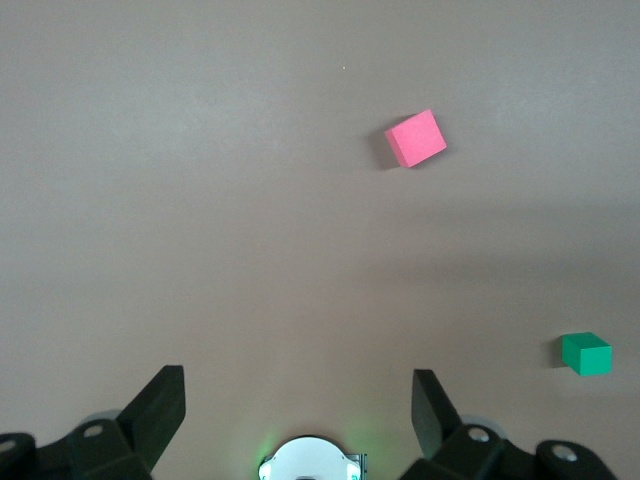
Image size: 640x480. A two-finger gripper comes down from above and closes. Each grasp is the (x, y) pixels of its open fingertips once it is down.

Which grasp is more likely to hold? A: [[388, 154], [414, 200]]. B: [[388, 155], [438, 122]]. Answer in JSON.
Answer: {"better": "B", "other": "slips"}

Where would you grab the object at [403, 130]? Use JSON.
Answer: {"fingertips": [[388, 153], [439, 126]]}

